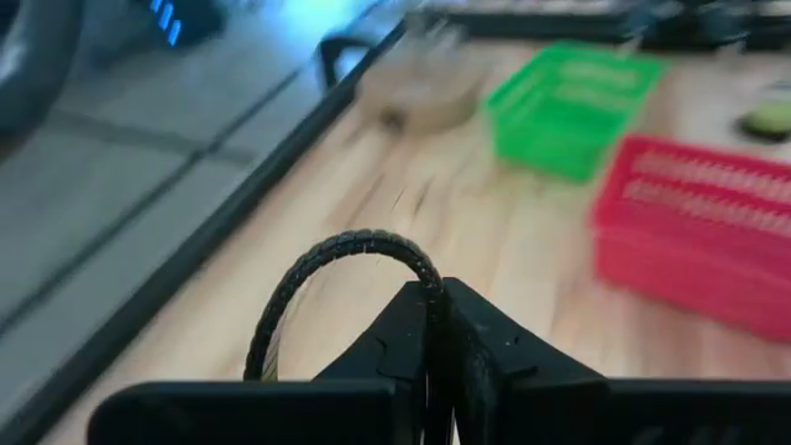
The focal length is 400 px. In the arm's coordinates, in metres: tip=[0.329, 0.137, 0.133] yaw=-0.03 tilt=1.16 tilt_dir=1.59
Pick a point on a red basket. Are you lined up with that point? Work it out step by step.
Red basket: pixel (693, 210)
Going straight down, the gripper lands: below the picture
Error right in the picture ≈ 0.201 m
Error up in the picture ≈ 0.161 m
Picture right, in the arm's axes = (cos(yaw), sin(yaw)) = (cos(-0.03), sin(-0.03)) = (1.000, -0.030)
Picture up, in the arm's axes = (-sin(yaw), cos(yaw)) = (0.030, 1.000)
Move = error right × picture right + error up × picture up = 0.201 × (1.000, -0.030) + 0.161 × (0.030, 1.000) = (0.206, 0.155) m
Goal = tip + move = (0.329, 0.137) + (0.206, 0.155) = (0.535, 0.292) m
Distance to move = √(0.206² + 0.155²) = 0.258 m
Lined up (within 0.02 m)? 0.258 ≥ 0.02, so no
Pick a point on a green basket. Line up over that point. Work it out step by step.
Green basket: pixel (564, 106)
Going straight down, the gripper lands: below the picture
Error right in the picture ≈ 0.154 m
Error up in the picture ≈ 0.333 m
Picture right, in the arm's axes = (cos(yaw), sin(yaw)) = (cos(-0.03), sin(-0.03)) = (1.000, -0.030)
Picture up, in the arm's axes = (-sin(yaw), cos(yaw)) = (0.030, 1.000)
Move = error right × picture right + error up × picture up = 0.154 × (1.000, -0.030) + 0.333 × (0.030, 1.000) = (0.164, 0.328) m
Goal = tip + move = (0.329, 0.137) + (0.164, 0.328) = (0.493, 0.465) m
Distance to move = √(0.164² + 0.328²) = 0.367 m
Lined up to begin with (within 0.02 m)? 0.367 ≥ 0.02, so no
